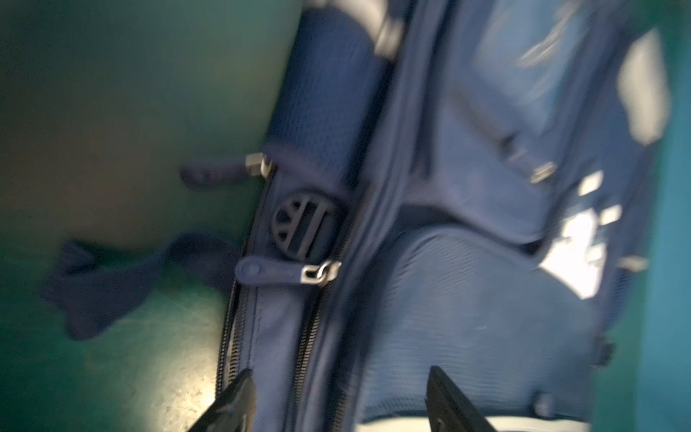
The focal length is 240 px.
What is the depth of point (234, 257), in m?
0.12
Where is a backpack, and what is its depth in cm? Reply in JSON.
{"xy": [454, 161], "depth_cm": 11.8}
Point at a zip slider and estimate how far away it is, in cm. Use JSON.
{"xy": [262, 272], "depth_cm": 10.2}
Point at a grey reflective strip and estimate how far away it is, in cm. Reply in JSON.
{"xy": [382, 27], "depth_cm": 11.3}
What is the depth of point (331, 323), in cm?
11.6
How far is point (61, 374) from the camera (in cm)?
10.6
